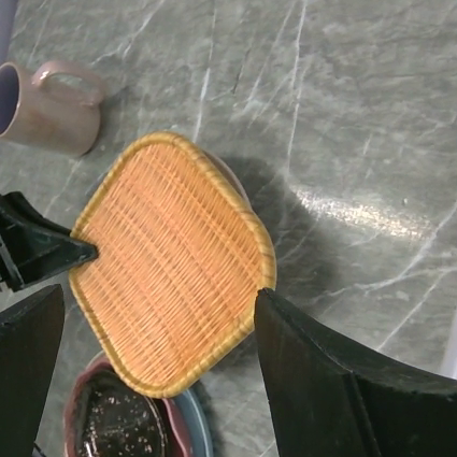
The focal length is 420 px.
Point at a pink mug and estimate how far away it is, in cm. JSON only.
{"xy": [36, 110], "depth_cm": 47.1}
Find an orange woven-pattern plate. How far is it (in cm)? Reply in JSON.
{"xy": [167, 294], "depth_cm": 36.3}
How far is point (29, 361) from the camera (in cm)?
11.4
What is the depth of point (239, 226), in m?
0.30
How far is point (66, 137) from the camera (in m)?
0.52
